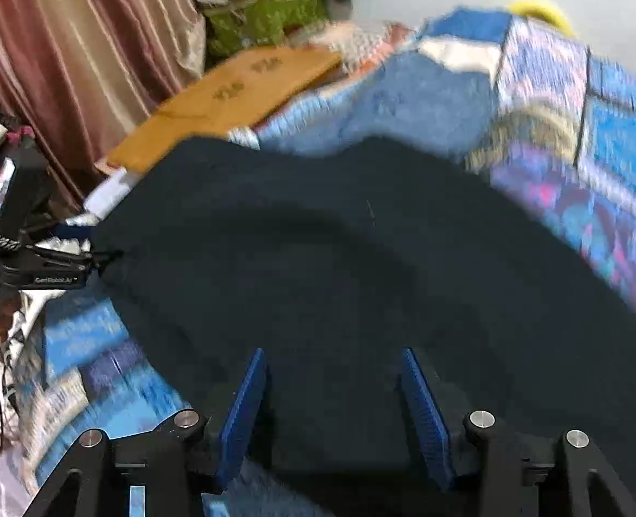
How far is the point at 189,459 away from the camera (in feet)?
0.195

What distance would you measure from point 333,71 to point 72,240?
25.04 inches

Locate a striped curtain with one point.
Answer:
[53,27]

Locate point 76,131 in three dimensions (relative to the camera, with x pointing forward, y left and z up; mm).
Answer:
(1089, 1037, 555)

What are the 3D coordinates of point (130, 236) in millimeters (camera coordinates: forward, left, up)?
(266, 167, 21)

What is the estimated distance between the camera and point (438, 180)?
21.3 centimetres

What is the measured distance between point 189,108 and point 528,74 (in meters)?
0.674

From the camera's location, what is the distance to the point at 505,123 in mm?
328

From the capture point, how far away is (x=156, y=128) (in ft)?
2.078

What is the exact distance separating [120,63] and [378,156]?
1.510 metres

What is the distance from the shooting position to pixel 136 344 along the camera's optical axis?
0.593ft

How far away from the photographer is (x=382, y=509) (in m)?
0.096

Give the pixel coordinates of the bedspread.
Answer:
[628, 168]

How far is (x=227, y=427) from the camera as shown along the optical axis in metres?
0.070

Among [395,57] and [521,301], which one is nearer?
[521,301]

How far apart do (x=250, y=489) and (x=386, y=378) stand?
75 millimetres

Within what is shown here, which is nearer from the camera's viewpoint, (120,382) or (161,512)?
(161,512)

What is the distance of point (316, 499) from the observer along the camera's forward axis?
10.2 centimetres

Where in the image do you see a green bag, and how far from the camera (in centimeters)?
[264,17], 115.9 centimeters

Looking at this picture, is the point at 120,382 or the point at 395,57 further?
the point at 395,57
